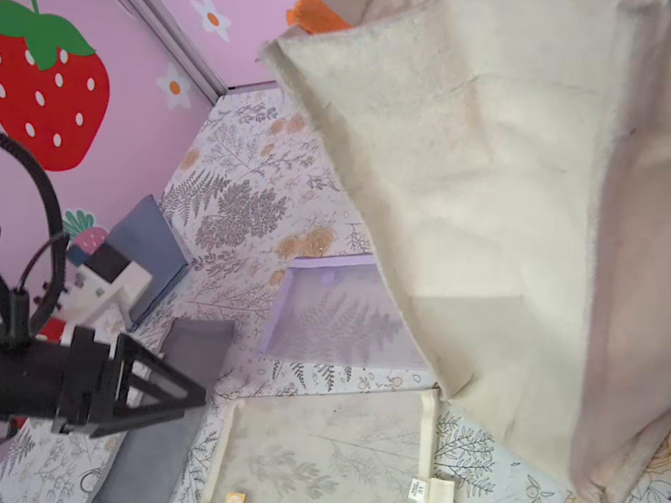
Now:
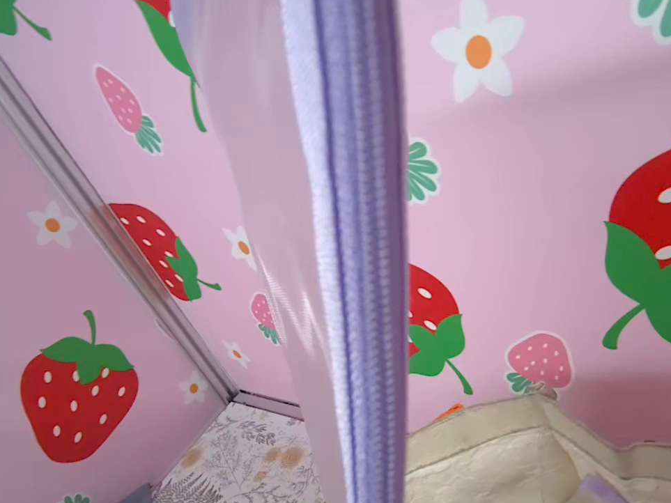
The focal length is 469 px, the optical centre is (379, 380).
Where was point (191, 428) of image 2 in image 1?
[183, 135]
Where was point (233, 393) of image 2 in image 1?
[221, 91]
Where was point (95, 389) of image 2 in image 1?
[59, 78]
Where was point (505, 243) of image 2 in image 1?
out of view
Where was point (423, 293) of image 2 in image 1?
out of view
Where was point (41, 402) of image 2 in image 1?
out of view
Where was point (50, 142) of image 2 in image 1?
out of view
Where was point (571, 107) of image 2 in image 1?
out of view
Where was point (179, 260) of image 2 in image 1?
out of view
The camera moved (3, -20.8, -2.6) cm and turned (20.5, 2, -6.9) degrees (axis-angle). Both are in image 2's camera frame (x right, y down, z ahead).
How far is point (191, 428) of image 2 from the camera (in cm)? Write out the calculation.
Match in image 1: (183, 135)
Lens distortion: small, but non-square pixels can throw off triangulation
Depth ≈ 90.6 cm
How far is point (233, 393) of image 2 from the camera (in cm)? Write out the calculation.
Match in image 1: (221, 91)
Lens distortion: small, but non-square pixels can throw off triangulation
Depth ≈ 94.4 cm
